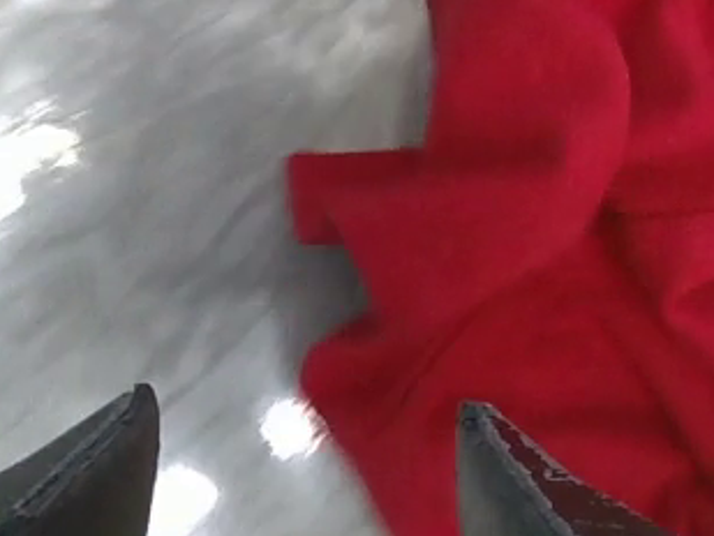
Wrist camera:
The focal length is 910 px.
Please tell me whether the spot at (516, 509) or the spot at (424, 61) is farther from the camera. spot at (424, 61)
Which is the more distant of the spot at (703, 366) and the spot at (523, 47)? spot at (703, 366)
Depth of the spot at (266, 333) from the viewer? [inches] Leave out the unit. 9.4
